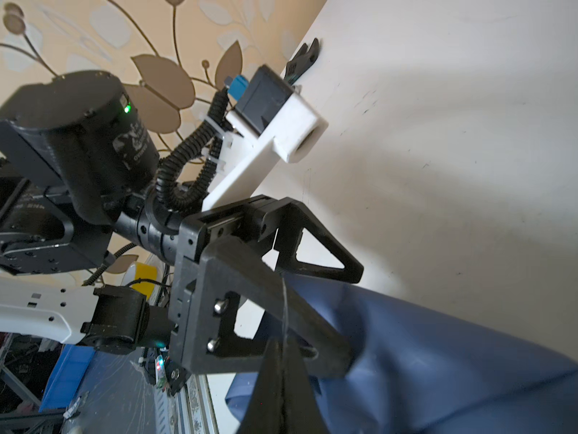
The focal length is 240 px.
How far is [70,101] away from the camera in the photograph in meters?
0.126

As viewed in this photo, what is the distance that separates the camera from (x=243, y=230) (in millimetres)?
162

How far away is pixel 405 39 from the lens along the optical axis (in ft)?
1.137

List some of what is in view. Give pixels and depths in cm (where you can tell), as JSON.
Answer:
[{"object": "paper", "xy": [453, 357], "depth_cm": 8.8}, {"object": "thin clear strip", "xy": [285, 307]}]

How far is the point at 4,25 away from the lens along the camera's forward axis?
39.0 cm

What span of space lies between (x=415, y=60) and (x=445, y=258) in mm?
252

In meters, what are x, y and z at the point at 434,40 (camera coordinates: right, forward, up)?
(0.187, 0.312, 0.214)

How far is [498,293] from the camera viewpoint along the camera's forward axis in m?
0.188

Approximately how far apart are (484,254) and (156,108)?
2.107ft

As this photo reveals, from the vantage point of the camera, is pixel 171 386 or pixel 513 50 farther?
pixel 171 386

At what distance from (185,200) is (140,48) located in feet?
1.724

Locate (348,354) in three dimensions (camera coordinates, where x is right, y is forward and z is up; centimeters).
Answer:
(2.6, 10.8, -5.6)

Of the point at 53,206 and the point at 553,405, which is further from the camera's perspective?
the point at 53,206

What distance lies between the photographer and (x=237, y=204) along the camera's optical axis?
0.526 ft

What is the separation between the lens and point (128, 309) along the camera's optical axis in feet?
1.218

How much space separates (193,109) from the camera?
58.9 cm

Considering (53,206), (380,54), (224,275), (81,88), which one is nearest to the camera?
(224,275)

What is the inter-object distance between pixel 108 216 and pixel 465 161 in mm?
305
